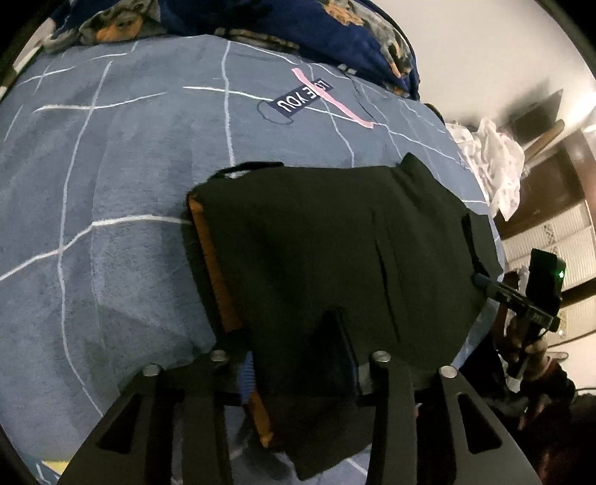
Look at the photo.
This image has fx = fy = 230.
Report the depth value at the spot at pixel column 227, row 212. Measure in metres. 0.098 metres.
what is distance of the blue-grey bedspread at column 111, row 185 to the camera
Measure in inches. 3.6 inches.
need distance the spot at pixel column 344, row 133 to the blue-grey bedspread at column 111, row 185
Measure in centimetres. 22.9 centimetres.
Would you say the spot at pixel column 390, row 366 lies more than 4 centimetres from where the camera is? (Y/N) Y.
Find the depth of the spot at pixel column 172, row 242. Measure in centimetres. 10.4 centimetres.
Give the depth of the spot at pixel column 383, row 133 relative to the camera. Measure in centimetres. 28.5 centimetres.
